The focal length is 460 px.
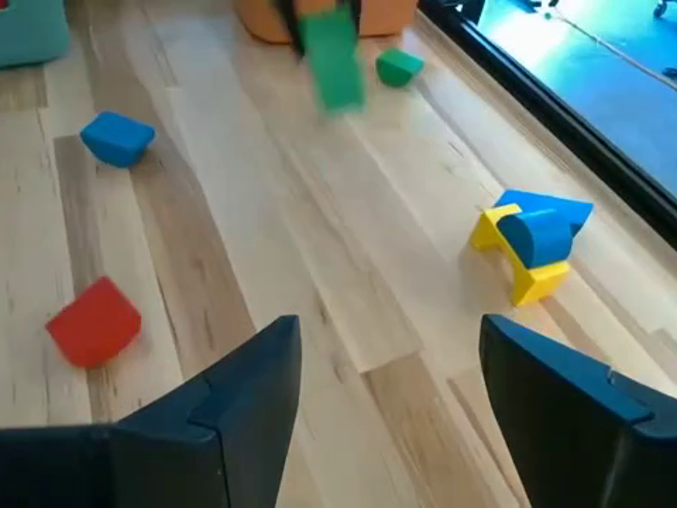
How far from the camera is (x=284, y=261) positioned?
29.4 cm

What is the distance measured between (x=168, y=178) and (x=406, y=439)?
234mm

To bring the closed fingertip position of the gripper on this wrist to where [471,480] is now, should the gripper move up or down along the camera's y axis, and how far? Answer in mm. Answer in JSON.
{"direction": "down", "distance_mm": 94}

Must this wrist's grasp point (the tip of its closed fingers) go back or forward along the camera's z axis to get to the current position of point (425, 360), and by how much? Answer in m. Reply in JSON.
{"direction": "forward", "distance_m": 0.154}

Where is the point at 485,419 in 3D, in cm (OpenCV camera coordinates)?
(8.0, 8.9, 24.5)

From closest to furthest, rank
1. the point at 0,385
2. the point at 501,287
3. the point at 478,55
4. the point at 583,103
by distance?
the point at 0,385 → the point at 501,287 → the point at 478,55 → the point at 583,103

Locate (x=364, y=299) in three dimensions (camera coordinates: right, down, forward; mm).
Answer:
(17, 28, 283)

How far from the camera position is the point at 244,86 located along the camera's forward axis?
1.336 ft

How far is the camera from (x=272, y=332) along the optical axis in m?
0.096

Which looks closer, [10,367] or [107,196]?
[10,367]

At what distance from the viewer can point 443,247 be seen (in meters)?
0.318

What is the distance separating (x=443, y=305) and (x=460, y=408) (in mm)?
66

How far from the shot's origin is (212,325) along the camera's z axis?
0.855 ft

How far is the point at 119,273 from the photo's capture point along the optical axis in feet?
0.902

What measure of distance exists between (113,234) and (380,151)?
0.206 metres

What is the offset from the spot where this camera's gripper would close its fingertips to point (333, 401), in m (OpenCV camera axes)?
(-0.016, 0.059, 0.133)

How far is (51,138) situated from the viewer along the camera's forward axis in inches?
13.31

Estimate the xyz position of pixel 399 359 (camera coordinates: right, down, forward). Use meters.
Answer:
(0.035, 0.060, 0.262)

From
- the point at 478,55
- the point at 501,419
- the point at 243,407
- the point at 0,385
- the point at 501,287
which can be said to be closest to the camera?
the point at 243,407

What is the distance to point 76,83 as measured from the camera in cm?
38.2

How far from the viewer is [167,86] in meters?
0.395

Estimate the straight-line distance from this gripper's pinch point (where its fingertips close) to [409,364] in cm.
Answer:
16.0

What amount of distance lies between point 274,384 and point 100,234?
9.92 inches

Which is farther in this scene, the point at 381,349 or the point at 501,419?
the point at 381,349

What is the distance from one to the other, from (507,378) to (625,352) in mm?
245

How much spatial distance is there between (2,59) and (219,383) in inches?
16.76
